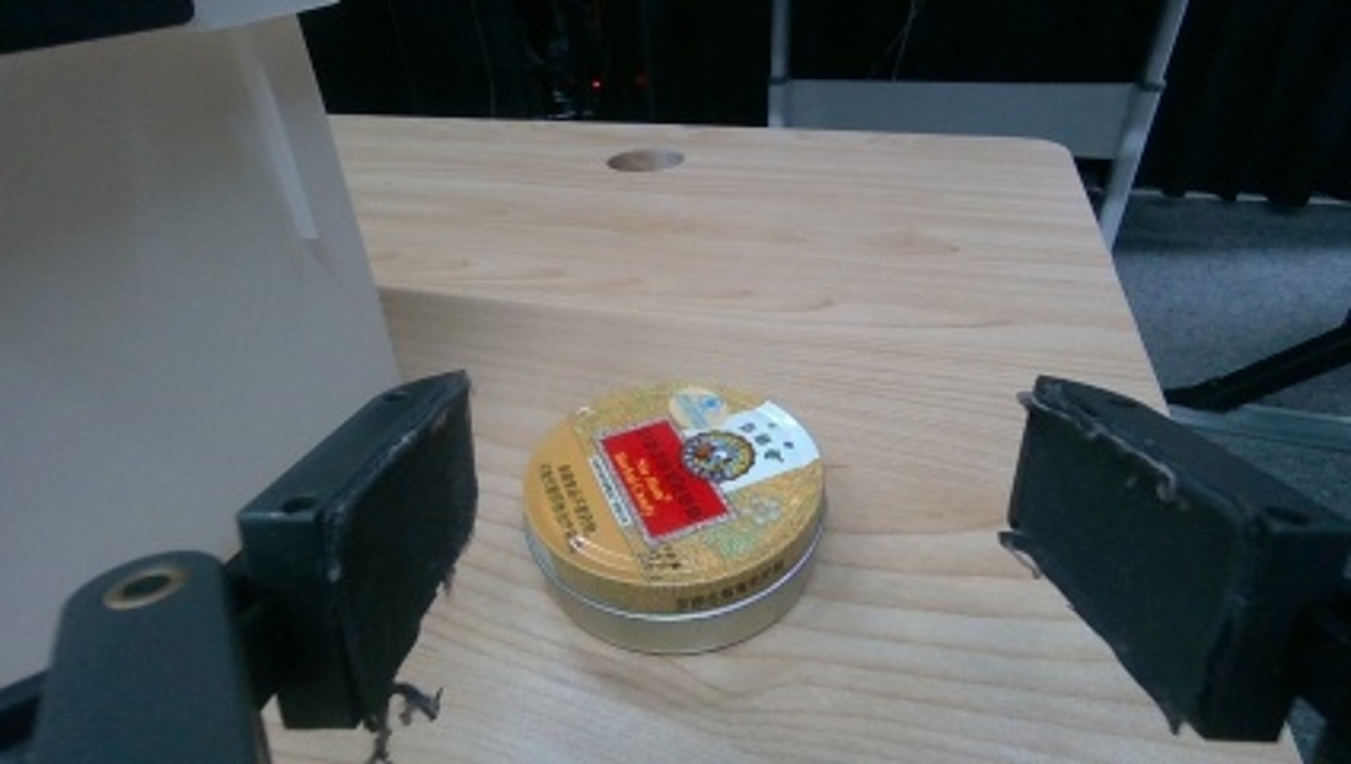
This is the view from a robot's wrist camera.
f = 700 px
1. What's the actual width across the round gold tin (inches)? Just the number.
2.6
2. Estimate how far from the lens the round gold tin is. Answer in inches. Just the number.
6.0
